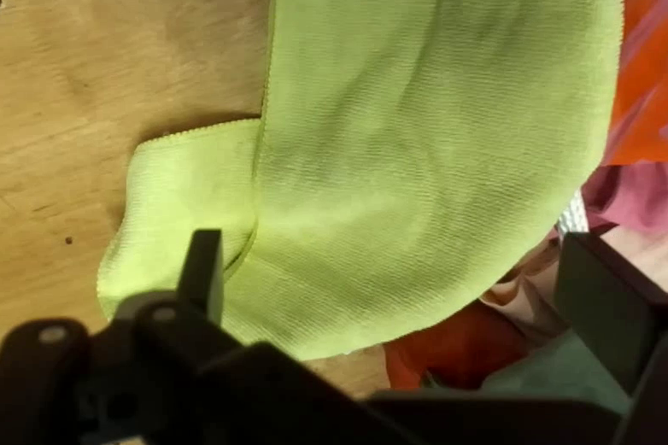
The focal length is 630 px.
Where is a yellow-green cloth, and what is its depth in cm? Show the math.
Location: (425, 120)
Opposite edges: (139, 145), (603, 148)
Size in the image = sqrt((603 - 139)**2 + (148 - 145)**2) = 464 px
Real size ~ 20.0 cm
Distance from the camera = focal length * real size / size in the image = 630 * 20.0 / 464 = 27.2 cm
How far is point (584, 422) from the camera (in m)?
0.091
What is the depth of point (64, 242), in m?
0.349
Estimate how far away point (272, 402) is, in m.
0.086
